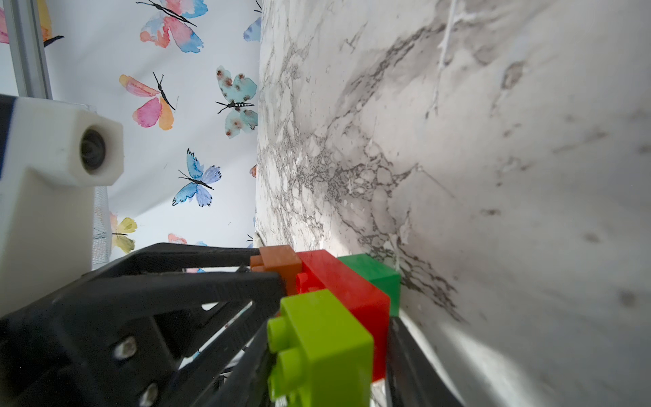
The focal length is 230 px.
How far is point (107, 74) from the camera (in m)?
0.492
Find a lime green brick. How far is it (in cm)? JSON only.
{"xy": [322, 344], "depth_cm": 6.2}
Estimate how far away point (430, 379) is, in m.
0.065
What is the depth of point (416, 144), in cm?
9.9
